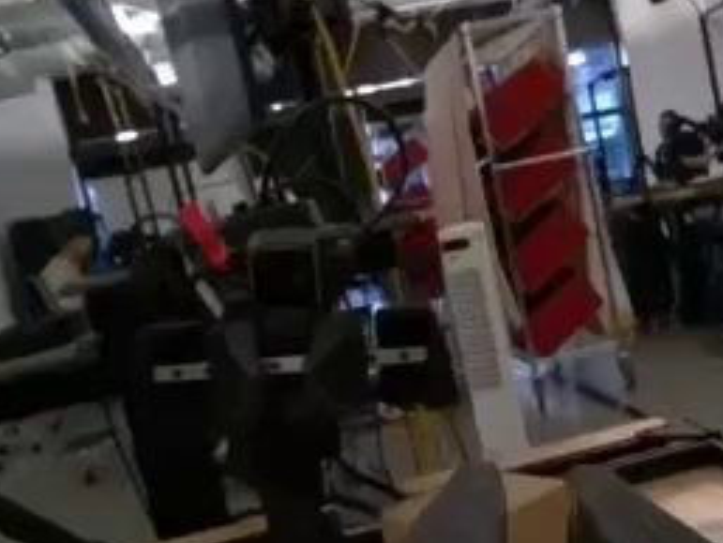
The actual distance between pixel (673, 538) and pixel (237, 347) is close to 1.7 feet.
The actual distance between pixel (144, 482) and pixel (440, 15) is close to 15.5 feet.
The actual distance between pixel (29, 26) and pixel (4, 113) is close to 1.9 feet.
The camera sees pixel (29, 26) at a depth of 15.5 feet.
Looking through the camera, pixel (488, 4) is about 18.1 feet away.
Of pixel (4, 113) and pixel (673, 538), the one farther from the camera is pixel (4, 113).
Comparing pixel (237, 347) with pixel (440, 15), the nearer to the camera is pixel (237, 347).
